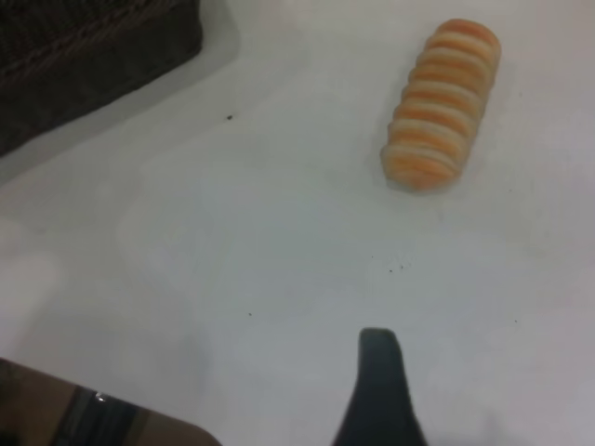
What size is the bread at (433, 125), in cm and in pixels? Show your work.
Actual span ≈ 14.3 cm
Edge pixels: (411, 188), (471, 22)
Apparent span = √((471 − 411)² + (188 − 22)²) = 177 px
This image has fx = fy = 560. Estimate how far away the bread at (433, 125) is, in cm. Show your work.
Distance = focal length × actual span / apparent span = 560 × 14.3 / 177 = 45.2 cm
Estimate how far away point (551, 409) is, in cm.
38.1
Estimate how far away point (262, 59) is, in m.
0.50
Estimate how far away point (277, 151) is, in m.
0.47
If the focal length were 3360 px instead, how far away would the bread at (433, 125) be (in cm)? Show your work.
Distance = focal length × actual span / apparent span = 3360 × 14.3 / 177 = 271.5 cm
